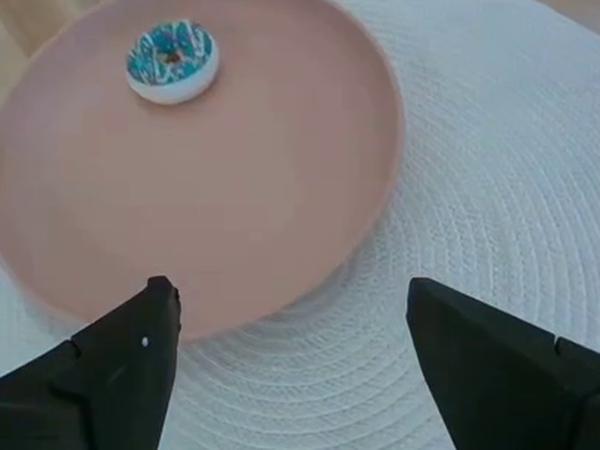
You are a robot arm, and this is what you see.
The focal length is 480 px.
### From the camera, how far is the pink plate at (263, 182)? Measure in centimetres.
approx. 22.1 cm

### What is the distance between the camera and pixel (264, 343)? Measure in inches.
approx. 7.7 in

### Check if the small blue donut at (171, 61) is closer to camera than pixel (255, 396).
no

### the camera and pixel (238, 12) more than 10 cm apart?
yes

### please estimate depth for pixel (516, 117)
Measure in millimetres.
approx. 232 mm

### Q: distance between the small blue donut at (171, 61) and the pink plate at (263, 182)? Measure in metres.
approx. 0.079 m

